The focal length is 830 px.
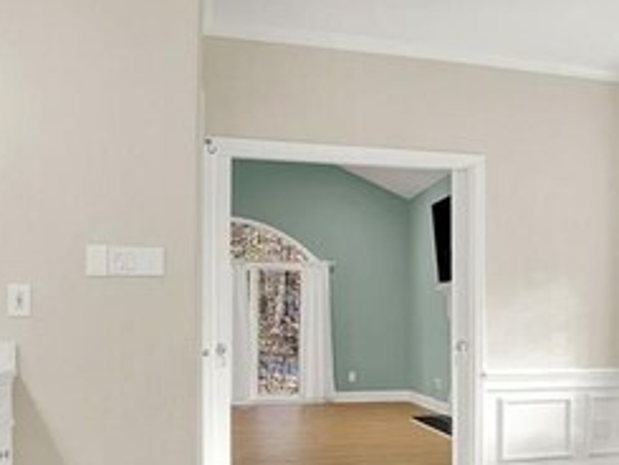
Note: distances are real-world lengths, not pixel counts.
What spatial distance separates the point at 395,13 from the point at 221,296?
1.79 m

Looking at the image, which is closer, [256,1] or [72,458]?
[72,458]

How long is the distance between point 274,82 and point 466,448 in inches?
93.2

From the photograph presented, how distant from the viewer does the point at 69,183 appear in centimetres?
351

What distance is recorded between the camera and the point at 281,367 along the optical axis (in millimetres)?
10975

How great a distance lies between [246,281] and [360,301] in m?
1.48

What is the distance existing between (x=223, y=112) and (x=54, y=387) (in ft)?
6.09

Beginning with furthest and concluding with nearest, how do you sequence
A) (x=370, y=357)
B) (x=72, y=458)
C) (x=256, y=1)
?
1. (x=370, y=357)
2. (x=256, y=1)
3. (x=72, y=458)

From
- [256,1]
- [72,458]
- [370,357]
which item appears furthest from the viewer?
[370,357]

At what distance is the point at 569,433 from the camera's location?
15.6 feet

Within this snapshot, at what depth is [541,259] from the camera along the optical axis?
4.85 m

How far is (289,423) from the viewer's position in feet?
27.9

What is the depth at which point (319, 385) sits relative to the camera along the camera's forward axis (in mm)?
10725

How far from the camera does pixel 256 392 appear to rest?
35.9ft

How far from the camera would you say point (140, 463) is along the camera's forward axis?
11.2ft

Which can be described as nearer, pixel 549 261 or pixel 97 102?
pixel 97 102

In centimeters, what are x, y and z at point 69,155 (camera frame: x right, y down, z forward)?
(-89, -28, 352)

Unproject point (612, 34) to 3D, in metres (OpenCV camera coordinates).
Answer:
(1.67, -1.10, 4.45)

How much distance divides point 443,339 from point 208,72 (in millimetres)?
5366

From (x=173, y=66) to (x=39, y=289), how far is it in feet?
3.34

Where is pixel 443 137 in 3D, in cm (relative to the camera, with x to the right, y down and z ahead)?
(79, -55, 485)

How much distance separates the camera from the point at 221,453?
15.2 feet
